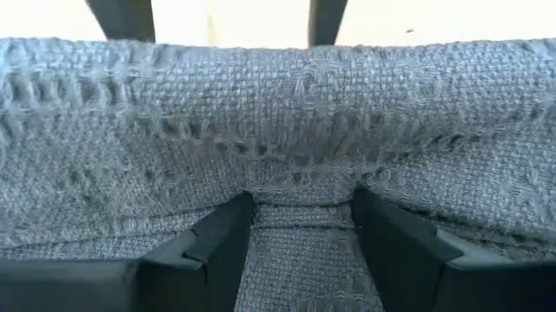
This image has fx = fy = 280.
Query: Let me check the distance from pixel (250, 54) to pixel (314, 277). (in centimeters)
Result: Around 7.7 cm
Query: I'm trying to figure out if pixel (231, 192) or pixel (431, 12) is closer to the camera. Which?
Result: Pixel (231, 192)
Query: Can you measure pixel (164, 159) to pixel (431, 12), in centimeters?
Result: Around 14.8 cm
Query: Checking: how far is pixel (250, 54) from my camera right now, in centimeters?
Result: Around 8.1 cm
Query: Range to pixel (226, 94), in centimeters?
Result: Around 7.7 cm
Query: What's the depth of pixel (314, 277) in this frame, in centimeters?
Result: Around 9.8 cm
